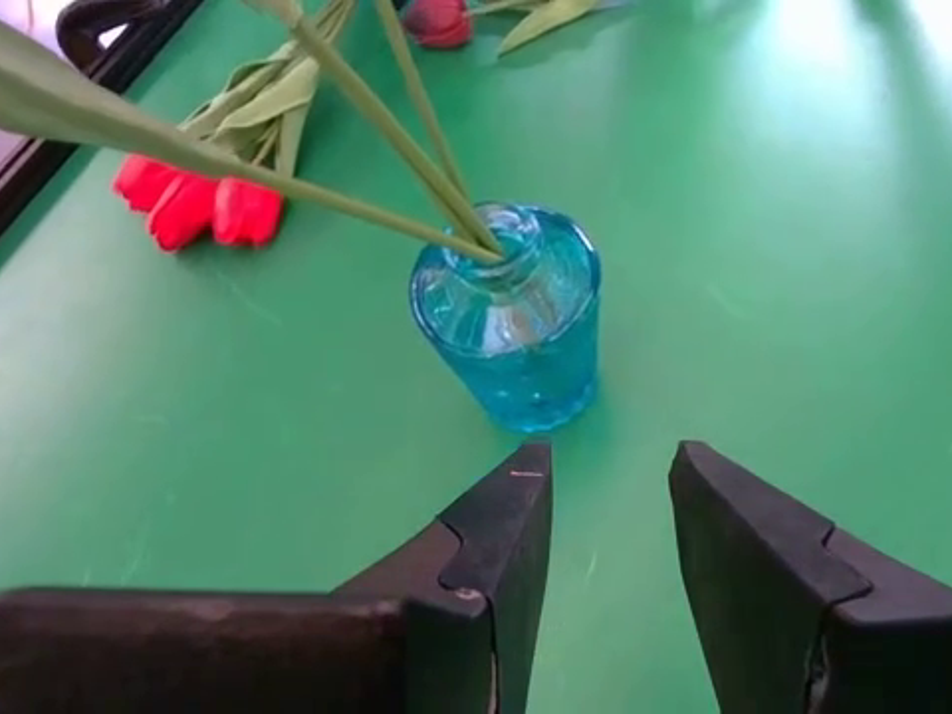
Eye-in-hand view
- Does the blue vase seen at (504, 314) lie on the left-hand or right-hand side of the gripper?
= left
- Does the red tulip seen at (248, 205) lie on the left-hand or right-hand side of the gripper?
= left
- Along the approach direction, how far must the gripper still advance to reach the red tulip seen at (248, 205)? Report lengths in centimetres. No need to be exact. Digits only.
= 28
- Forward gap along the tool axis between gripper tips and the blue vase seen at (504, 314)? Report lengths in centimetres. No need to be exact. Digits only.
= 12
